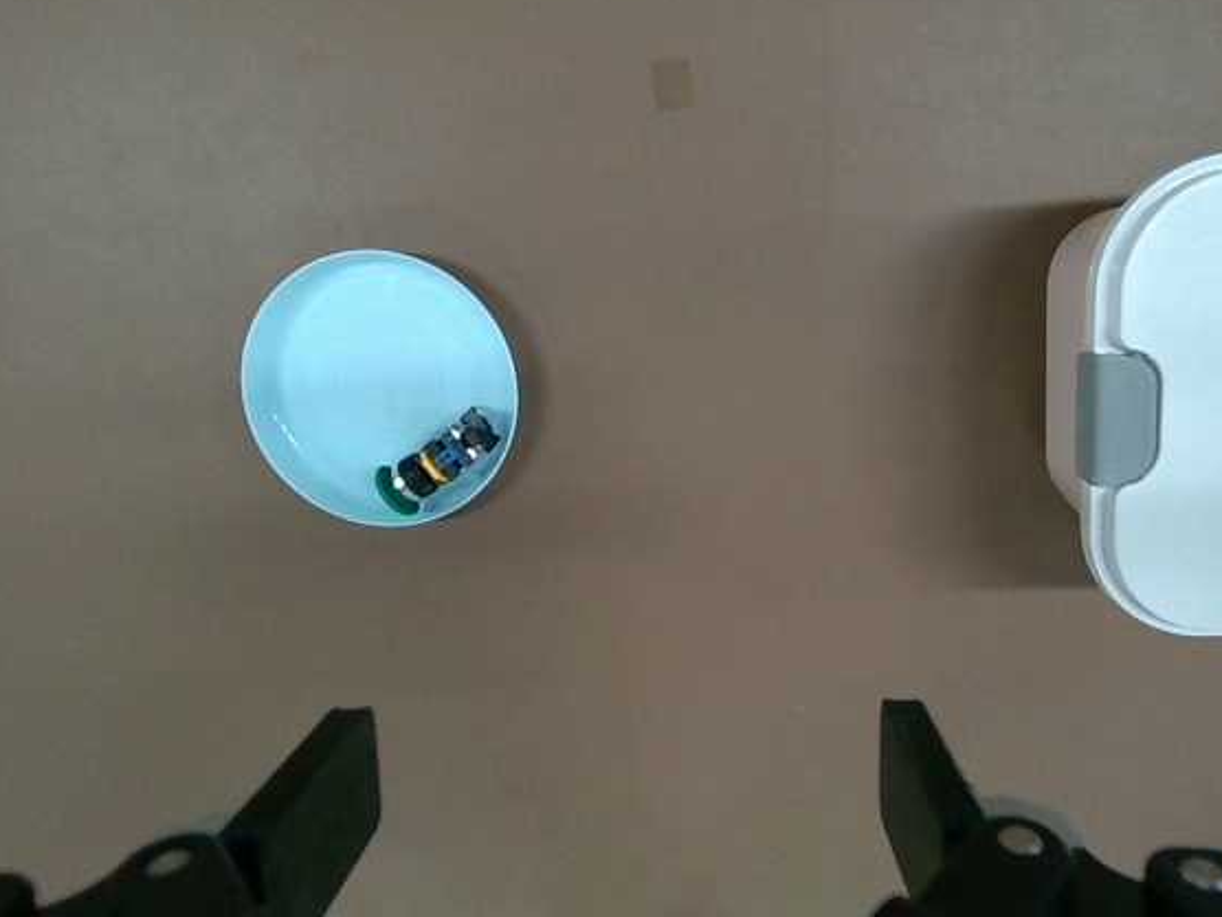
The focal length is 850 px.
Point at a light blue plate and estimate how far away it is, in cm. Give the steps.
Pixel: (370, 350)
Opposite edges: (242, 389), (517, 389)
Size in pixels = 517 - 242 = 275 px
Physical size ≈ 18.5 cm
Distance = focal length × physical size / size in pixels = 850 × 18.5 / 275 = 57.2 cm
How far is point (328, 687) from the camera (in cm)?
61.9
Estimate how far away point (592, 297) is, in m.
0.554
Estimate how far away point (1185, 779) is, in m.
0.602
